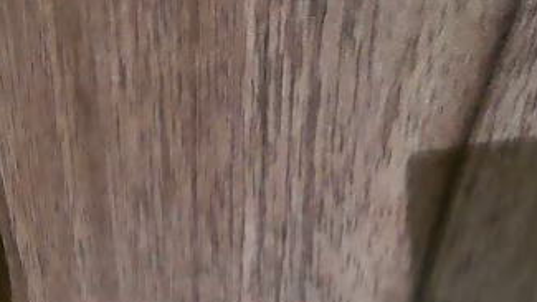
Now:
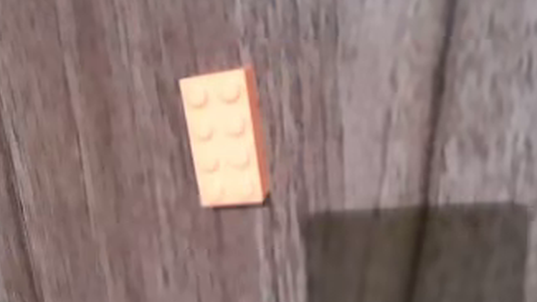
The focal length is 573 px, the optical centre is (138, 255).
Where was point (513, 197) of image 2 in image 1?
out of view
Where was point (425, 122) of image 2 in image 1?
out of view
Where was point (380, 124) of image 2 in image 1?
out of view
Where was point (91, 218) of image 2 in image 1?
out of view
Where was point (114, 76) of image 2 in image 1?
out of view
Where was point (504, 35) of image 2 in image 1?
out of view
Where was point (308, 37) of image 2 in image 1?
out of view
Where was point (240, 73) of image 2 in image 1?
out of view
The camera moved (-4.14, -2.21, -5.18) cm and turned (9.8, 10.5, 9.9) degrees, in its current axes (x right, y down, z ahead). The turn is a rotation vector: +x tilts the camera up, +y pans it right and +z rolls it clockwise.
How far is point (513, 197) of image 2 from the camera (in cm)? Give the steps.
In image 1: out of view, so can't triangulate
Depth by eye ≈ 13.9 cm
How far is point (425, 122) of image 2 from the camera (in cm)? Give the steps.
In image 1: out of view, so can't triangulate
Depth by eye ≈ 14.2 cm
